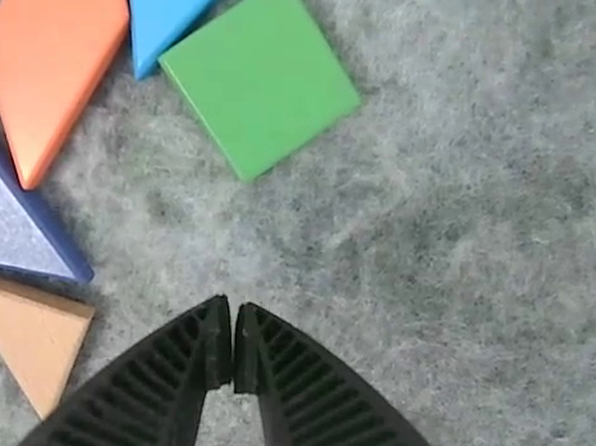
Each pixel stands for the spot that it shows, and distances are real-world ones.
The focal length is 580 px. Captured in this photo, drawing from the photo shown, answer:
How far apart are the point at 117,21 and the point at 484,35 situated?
0.09 metres

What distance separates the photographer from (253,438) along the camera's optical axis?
16.4cm

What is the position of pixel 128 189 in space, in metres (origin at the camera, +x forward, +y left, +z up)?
(0.146, 0.043, 0.009)

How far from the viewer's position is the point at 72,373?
0.16 metres

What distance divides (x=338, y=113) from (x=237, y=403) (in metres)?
0.09

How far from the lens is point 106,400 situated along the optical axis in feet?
0.30

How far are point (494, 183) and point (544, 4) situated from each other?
0.150ft

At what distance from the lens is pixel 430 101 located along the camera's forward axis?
0.15 m

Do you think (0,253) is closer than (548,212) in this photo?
Yes

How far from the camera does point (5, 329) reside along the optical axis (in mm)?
142

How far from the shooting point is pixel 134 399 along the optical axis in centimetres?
9.3

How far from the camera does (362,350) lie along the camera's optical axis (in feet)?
0.53

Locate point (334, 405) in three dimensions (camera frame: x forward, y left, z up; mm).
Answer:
(96, -6, -30)

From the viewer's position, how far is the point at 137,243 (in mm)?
149

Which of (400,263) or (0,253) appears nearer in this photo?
(0,253)

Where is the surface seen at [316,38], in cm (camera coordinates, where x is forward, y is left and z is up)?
(13.5, -0.4, 4.3)

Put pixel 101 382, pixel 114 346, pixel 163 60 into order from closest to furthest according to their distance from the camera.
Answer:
1. pixel 101 382
2. pixel 163 60
3. pixel 114 346

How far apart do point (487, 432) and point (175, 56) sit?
0.14 m

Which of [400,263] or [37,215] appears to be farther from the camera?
[400,263]

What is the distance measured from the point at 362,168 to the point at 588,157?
6.1 centimetres

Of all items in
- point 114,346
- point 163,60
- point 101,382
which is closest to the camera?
point 101,382

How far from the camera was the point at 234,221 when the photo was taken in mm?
151

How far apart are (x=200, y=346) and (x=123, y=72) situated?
0.07 m
